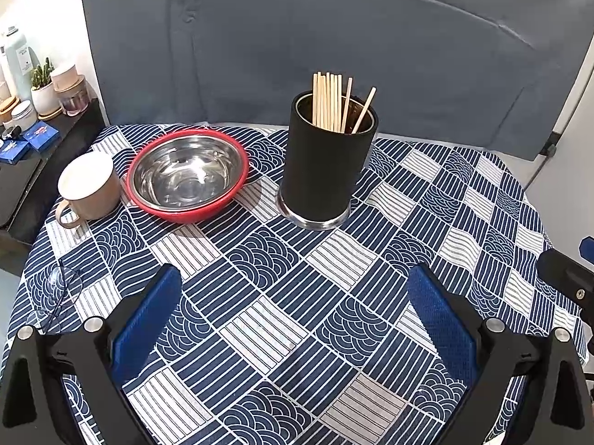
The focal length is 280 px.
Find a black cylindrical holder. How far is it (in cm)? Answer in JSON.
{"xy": [322, 166], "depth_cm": 32.8}
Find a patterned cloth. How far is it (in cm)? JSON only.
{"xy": [295, 361], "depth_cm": 26.9}
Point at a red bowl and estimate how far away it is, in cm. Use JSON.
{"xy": [206, 212], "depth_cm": 33.3}
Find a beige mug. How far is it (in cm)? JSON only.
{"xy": [90, 189], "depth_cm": 31.8}
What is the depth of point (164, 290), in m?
0.093
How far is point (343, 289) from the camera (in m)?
0.340
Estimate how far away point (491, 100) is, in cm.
50.5
